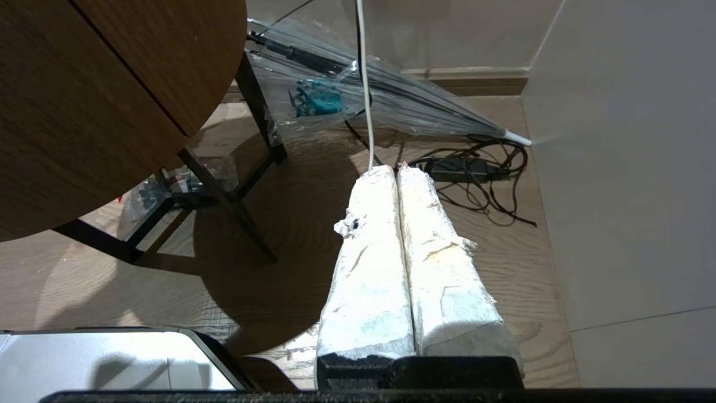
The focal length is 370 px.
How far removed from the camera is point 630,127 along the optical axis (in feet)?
1.568

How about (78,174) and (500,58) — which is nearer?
(78,174)

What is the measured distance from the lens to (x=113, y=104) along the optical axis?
9.94 inches

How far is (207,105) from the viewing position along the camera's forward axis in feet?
1.074

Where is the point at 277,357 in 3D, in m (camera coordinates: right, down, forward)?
(-0.143, 0.277, 0.659)

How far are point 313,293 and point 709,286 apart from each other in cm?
55.9

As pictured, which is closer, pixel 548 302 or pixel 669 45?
pixel 669 45

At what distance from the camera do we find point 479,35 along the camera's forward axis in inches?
28.30

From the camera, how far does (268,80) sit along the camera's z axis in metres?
0.689

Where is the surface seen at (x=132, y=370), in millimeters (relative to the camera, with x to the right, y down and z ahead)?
(-259, 195, 426)

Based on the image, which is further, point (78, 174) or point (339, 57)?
point (339, 57)

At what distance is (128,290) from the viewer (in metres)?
0.718

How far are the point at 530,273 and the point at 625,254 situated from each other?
218 millimetres

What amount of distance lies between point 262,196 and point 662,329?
0.686 meters

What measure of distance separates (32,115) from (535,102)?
31.74 inches

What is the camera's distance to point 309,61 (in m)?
0.704

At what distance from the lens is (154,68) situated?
0.866 ft
